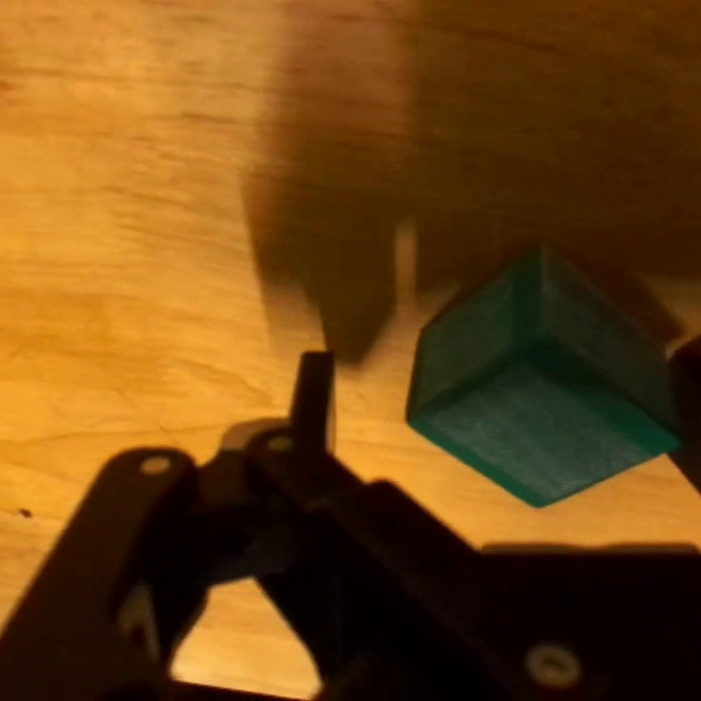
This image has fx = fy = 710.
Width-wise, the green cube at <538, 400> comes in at 0.05 m.
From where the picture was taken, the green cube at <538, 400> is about 0.13 m away.
